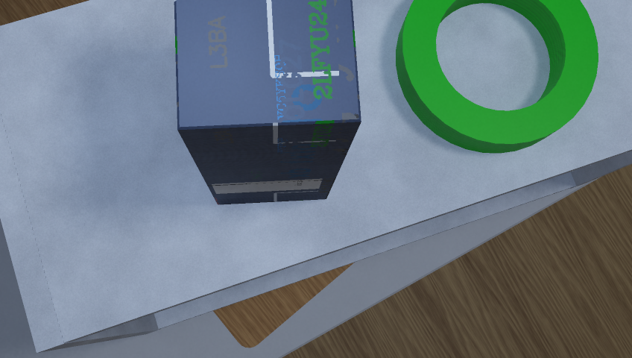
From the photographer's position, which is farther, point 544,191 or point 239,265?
point 544,191

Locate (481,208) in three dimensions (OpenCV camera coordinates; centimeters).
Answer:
(17.3, 3.1, 74.3)

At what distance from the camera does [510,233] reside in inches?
57.54

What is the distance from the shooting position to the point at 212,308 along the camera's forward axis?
0.709 meters

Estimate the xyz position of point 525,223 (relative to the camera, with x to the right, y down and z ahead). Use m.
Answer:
(0.433, 0.092, 1.467)

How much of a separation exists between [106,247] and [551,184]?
511 millimetres

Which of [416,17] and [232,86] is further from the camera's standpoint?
[416,17]

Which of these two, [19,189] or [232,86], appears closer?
[232,86]

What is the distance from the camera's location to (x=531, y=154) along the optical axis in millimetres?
423

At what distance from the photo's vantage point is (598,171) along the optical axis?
699 mm

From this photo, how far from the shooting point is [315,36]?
0.812 ft

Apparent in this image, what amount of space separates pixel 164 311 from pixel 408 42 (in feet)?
1.373

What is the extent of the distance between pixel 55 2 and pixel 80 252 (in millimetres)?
469

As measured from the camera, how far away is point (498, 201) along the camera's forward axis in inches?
29.35

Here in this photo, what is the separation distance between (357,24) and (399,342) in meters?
1.072

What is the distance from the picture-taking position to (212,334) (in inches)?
28.33

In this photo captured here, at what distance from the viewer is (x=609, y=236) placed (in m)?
1.472
